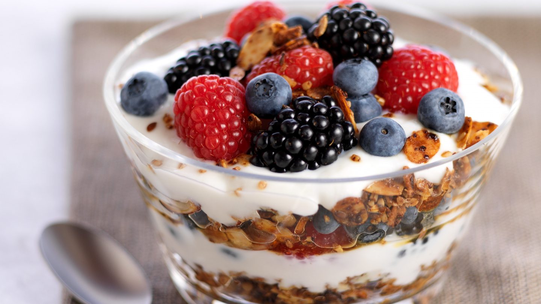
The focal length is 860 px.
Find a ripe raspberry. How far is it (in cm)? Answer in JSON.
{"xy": [212, 117], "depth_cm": 21.6}
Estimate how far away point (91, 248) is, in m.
0.272
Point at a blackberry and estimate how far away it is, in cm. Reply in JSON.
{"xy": [304, 136], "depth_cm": 20.6}
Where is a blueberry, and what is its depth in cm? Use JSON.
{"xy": [441, 111], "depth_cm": 22.2}
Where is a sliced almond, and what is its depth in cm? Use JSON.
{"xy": [344, 105], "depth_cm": 22.4}
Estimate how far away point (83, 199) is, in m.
0.296
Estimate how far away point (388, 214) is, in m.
0.211
